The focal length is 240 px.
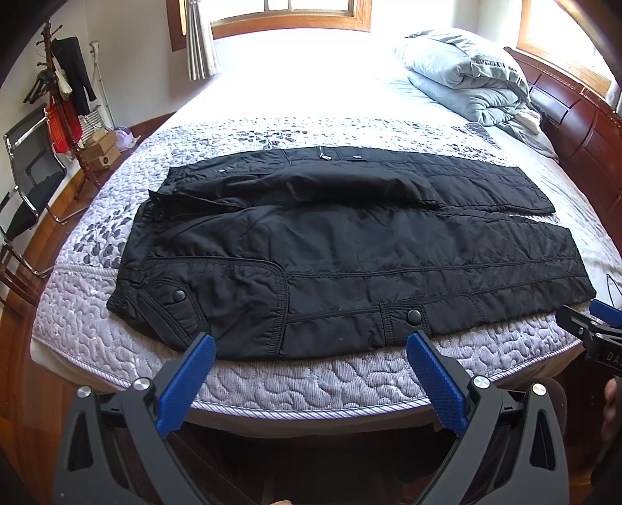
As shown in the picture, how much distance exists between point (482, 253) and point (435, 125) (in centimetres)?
61.3

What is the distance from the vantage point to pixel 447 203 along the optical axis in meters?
0.358

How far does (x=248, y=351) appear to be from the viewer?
8.76 inches

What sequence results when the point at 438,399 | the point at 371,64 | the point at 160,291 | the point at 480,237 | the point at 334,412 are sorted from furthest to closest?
the point at 371,64 > the point at 480,237 > the point at 160,291 > the point at 334,412 > the point at 438,399

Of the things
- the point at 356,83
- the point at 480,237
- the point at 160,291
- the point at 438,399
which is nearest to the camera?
the point at 438,399

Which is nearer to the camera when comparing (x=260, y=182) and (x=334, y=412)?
(x=334, y=412)

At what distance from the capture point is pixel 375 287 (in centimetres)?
27.1

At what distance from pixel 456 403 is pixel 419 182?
36.6cm

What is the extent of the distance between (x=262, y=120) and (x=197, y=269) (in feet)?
1.872

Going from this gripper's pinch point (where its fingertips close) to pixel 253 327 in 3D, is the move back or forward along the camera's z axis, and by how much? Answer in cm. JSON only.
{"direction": "forward", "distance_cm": 10.4}

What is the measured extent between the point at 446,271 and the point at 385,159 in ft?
0.858

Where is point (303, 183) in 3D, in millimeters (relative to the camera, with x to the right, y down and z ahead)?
(-10, -115, 327)

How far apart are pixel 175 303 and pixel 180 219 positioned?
138 mm

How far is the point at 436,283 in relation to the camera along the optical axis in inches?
10.86

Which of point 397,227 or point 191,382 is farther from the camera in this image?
point 397,227

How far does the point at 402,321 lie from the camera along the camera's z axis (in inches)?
9.71

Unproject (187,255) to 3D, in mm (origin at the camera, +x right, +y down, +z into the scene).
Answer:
(-157, -10, 278)

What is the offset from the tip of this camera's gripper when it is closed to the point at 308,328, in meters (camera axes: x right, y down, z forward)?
(-0.002, 0.031, 0.108)

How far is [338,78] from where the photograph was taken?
997 millimetres

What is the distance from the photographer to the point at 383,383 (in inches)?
8.49

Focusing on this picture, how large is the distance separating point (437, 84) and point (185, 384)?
1353mm

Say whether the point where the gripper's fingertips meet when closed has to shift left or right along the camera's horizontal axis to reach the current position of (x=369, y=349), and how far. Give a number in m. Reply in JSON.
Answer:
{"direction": "right", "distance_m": 0.061}

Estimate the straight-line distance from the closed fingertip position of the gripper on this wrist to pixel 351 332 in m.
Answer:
0.122

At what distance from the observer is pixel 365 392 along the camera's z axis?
0.211m

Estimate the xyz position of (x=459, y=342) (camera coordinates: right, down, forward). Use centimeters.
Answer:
(18.2, 9.7, 24.1)

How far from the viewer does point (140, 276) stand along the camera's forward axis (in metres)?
0.256
